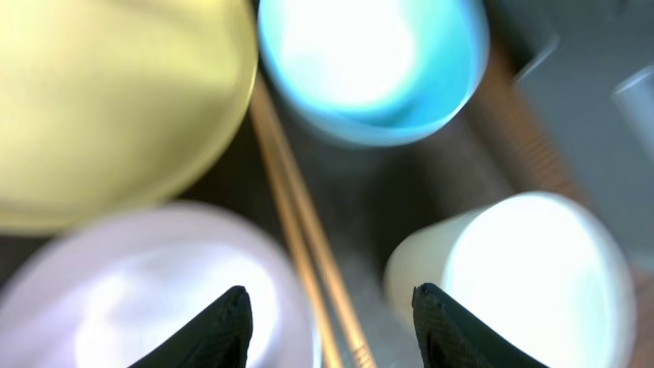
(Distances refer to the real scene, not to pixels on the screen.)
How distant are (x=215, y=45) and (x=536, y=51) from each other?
0.207m

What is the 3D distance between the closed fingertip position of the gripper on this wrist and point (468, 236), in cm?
5.5

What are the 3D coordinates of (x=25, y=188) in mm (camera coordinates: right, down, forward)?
(-152, 2, 163)

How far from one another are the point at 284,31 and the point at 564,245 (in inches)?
6.79

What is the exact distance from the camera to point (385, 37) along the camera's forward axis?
0.715 feet

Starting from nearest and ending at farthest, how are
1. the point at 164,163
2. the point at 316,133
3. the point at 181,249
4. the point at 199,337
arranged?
the point at 199,337
the point at 181,249
the point at 164,163
the point at 316,133

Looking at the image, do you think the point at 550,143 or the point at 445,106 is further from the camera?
the point at 550,143

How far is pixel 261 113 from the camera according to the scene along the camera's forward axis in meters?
0.196

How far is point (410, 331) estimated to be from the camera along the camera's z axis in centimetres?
19.3

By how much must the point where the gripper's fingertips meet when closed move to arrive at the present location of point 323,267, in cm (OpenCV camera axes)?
(-0.3, 1.3, 9.2)

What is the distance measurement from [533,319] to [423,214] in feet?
0.305

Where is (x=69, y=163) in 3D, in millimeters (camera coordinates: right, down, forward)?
(-134, -11, 169)

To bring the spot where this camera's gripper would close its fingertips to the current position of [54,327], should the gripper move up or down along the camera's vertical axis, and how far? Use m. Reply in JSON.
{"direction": "down", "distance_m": 0.026}

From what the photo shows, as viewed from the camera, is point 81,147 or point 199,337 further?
point 81,147

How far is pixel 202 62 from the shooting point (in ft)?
0.627

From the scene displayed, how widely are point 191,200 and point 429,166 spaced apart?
0.145 metres

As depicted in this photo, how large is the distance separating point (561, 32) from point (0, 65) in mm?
314

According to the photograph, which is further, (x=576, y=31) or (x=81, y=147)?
(x=576, y=31)

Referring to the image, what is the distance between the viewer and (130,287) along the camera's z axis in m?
0.156

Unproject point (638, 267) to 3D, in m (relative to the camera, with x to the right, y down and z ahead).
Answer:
(0.219, 0.058, 0.233)

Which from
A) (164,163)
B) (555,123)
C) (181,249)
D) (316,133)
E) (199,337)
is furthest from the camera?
(555,123)

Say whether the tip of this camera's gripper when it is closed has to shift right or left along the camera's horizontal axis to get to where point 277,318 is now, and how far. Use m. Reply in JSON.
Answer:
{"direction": "left", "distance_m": 0.026}

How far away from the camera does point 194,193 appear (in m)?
0.180

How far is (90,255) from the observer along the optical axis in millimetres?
137

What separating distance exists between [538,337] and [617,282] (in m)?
0.168

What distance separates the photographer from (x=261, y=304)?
17.2 cm

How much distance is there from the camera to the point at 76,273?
0.448 feet
